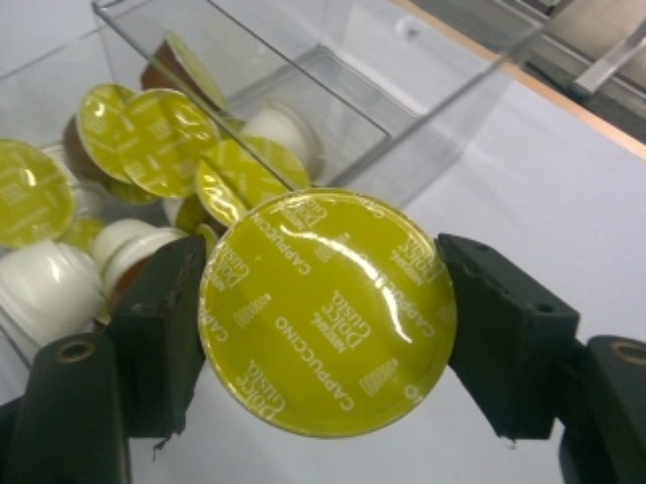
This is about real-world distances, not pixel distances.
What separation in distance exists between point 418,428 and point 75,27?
39.8 centimetres

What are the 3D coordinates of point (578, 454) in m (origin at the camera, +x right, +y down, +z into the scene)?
(0.038, 0.032, 0.068)

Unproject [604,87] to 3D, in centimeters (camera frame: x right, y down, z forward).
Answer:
(94.7, -52.3, 156.9)

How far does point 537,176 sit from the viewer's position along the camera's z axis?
0.347 m

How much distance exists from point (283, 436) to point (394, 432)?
59 mm

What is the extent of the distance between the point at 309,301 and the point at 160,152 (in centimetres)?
15.2

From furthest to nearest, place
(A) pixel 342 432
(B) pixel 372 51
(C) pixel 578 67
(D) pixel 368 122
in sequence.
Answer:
(C) pixel 578 67 > (B) pixel 372 51 > (D) pixel 368 122 > (A) pixel 342 432

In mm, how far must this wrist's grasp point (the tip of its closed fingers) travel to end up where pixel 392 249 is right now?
25

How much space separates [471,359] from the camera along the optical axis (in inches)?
3.45

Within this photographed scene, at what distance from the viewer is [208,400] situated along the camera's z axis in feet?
0.746

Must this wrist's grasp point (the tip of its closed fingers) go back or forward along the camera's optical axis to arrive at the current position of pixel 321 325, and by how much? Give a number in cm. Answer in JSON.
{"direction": "back", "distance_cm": 2.5}

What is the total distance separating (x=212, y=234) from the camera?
20.8 cm

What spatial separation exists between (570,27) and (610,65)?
0.215 meters

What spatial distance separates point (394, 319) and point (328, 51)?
13.57 inches

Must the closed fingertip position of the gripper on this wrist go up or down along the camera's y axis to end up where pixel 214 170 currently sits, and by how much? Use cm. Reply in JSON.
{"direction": "up", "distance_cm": 3.9}

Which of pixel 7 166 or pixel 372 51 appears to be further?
pixel 372 51

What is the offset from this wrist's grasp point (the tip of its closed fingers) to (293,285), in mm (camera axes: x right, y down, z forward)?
(-4, 2, -23)

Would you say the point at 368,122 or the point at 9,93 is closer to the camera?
the point at 9,93

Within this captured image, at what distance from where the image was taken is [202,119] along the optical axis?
20.2 centimetres

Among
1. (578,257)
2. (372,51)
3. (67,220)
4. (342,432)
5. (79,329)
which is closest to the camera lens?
(342,432)

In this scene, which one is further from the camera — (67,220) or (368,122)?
(368,122)

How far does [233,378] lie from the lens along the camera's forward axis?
0.276 ft

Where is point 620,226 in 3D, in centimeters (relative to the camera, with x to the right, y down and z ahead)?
(21.3, -1.1, 33.5)

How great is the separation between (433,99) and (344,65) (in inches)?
3.14

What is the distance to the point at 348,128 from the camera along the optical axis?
338 millimetres

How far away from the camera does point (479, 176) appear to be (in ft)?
1.107

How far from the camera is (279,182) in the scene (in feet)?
0.662
